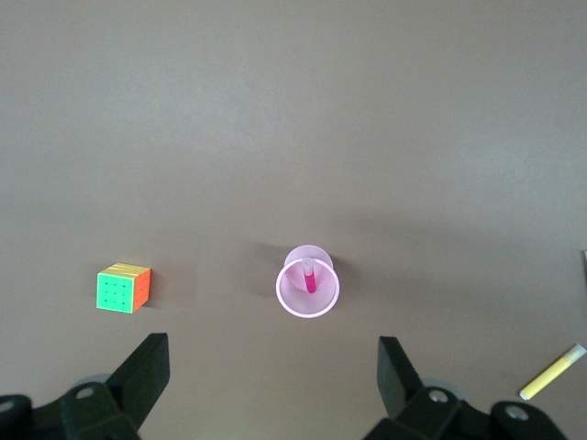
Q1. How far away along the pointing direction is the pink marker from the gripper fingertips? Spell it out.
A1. Thirty-three centimetres.

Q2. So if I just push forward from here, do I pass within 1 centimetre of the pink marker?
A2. No.

